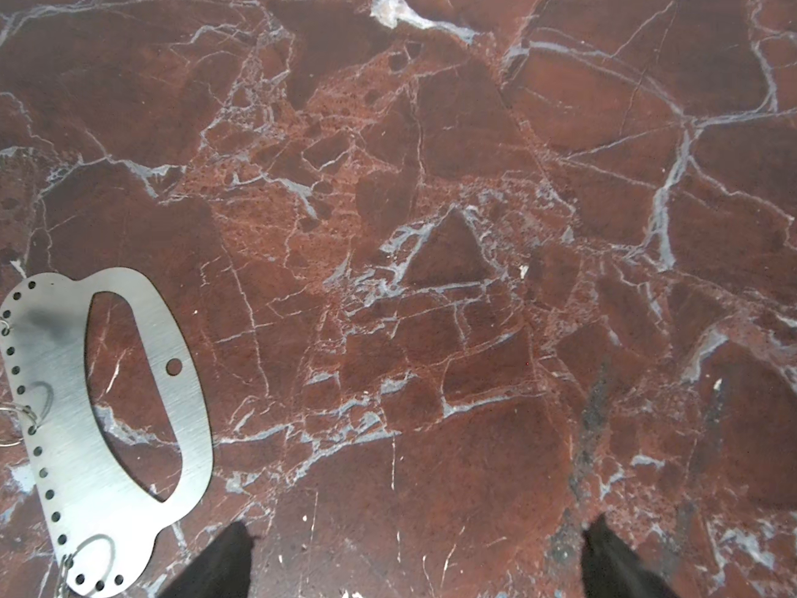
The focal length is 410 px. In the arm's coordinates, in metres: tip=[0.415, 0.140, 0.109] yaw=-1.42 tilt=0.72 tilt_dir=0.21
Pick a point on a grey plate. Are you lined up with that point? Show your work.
Grey plate: at (105, 518)
Where the gripper would land, going straight down: (416, 480)
Gap right in the picture ≈ -0.143 m
Gap up in the picture ≈ -0.016 m
Picture right, in the arm's axes = (cos(yaw), sin(yaw)) = (cos(-1.42), sin(-1.42)) = (0.150, -0.989)
Picture up, in the arm's axes = (-sin(yaw), cos(yaw)) = (0.989, 0.150)
Move = gap right × picture right + gap up × picture up = -0.143 × (0.150, -0.989) + (-0.016) × (0.989, 0.150) = (-0.037, 0.139) m
Goal = tip + move = (0.415, 0.140) + (-0.037, 0.139) = (0.378, 0.279) m
Distance to move = √((-0.037)² + 0.139²) = 0.144 m
Lined up (within 0.02 m)? 0.144 ≥ 0.02, so no
